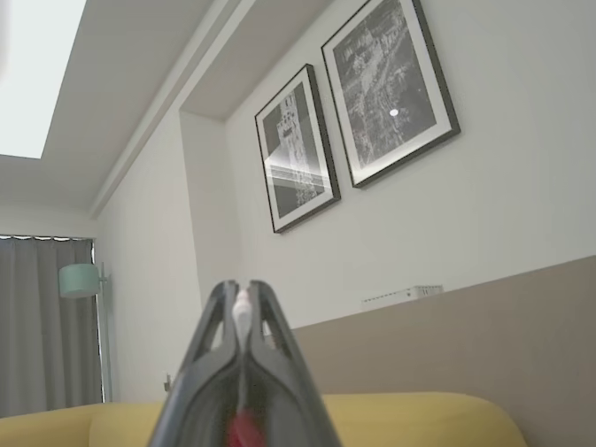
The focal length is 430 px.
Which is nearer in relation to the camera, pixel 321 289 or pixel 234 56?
pixel 321 289

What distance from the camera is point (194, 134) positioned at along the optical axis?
2257mm

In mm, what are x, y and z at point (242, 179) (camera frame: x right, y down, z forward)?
(-290, -226, 2238)

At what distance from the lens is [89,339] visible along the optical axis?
3.234 meters

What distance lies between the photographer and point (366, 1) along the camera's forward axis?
1.688 meters

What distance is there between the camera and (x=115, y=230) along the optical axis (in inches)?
119.41

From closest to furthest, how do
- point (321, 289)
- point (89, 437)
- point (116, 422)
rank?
1. point (321, 289)
2. point (116, 422)
3. point (89, 437)

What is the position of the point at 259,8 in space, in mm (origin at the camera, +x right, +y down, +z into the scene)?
(-157, -859, 1793)

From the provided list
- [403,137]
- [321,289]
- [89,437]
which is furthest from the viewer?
[89,437]

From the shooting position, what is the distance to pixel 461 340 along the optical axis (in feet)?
3.239

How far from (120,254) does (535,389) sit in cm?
265.0

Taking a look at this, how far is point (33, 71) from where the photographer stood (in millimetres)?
2215

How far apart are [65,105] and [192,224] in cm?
110.0

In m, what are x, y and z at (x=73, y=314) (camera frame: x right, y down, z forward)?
(-1.797, 0.729, 3.237)

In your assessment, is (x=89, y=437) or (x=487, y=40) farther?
(x=89, y=437)

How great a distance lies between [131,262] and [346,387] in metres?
1.958

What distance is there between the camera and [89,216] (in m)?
3.583

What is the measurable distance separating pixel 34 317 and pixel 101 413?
130.6 centimetres

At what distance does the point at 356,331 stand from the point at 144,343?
5.490ft

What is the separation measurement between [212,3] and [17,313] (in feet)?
8.544

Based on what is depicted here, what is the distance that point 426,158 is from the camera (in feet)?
4.684

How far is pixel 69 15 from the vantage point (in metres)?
1.918

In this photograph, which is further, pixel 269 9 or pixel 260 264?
pixel 260 264
